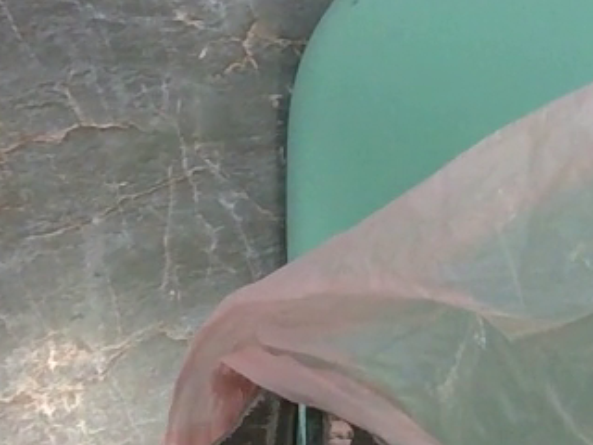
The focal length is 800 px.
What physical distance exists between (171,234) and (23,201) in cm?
3.5

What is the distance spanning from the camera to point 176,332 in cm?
19.7

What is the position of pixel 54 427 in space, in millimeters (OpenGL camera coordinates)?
(-56, -48, -185)

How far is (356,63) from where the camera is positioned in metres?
0.192

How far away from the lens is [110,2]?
6.73 inches

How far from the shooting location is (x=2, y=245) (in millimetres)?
169

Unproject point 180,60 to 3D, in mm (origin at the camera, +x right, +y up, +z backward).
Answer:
(-26, 36, -182)

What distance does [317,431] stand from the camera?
0.106 m

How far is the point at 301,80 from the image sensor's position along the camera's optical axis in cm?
19.6

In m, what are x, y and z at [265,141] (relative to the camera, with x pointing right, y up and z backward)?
(-0.007, 0.019, -0.198)

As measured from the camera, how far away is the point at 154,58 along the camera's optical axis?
0.587 ft

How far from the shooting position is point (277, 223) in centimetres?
20.5

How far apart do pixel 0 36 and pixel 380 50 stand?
0.276 ft

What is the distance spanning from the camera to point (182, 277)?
0.194 metres

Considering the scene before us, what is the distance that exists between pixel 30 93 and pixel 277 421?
92 millimetres
